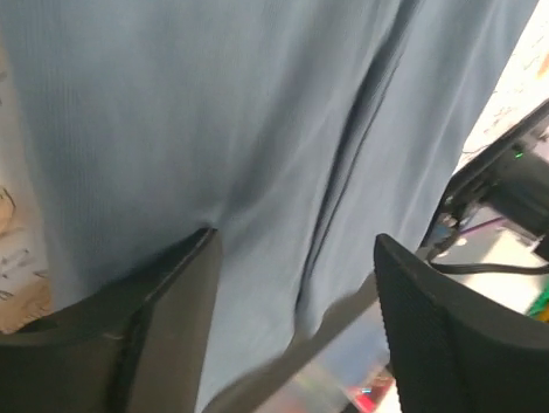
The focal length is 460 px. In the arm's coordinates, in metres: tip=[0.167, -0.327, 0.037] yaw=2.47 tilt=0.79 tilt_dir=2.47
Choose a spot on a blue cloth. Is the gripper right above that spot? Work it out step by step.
Blue cloth: at (224, 52)
Spot straight below the gripper: (255, 208)
Error right in the picture: about -0.002 m
Error up in the picture: about 0.062 m
Picture right, in the arm's axes = (cos(yaw), sin(yaw)) = (cos(2.47), sin(2.47)) = (-0.783, 0.622)
Picture up, in the arm's axes = (-sin(yaw), cos(yaw)) = (-0.622, -0.783)
Move = error right * picture right + error up * picture up = -0.002 * (-0.783, 0.622) + 0.062 * (-0.622, -0.783) = (-0.037, -0.050) m
Target = tip + move = (0.167, -0.327) + (-0.037, -0.050) = (0.130, -0.377) m
Distance to move = sqrt((-0.037)^2 + (-0.050)^2) = 0.062 m
Lined up (within 0.02 m)? 0.062 >= 0.02, so no
